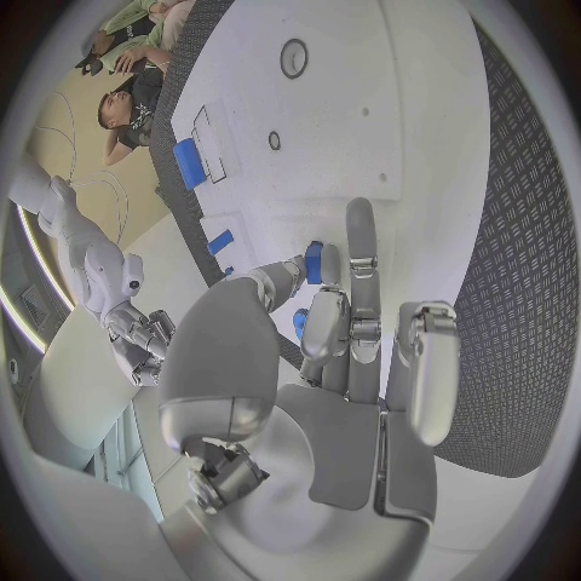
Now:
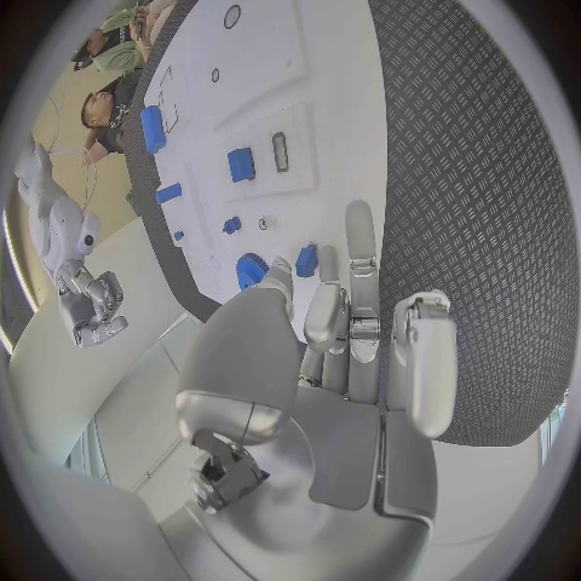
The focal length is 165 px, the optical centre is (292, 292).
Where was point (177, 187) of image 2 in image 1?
[227, 234]
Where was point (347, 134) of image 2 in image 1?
[427, 274]
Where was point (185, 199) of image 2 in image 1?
[238, 245]
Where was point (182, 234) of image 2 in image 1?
[232, 269]
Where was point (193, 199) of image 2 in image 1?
[247, 250]
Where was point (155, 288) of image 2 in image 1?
[190, 279]
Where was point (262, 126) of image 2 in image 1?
[340, 230]
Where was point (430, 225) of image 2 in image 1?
[471, 345]
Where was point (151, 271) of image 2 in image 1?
[186, 264]
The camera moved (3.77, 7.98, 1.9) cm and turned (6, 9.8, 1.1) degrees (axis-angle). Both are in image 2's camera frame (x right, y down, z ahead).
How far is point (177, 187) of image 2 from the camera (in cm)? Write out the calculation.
In image 1: (227, 234)
Lens distortion: too large to triangulate
Depth by eye ~ 18.0 cm
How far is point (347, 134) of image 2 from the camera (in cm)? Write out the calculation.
In image 1: (427, 274)
Lens distortion: too large to triangulate
Depth by eye ~ 8.4 cm
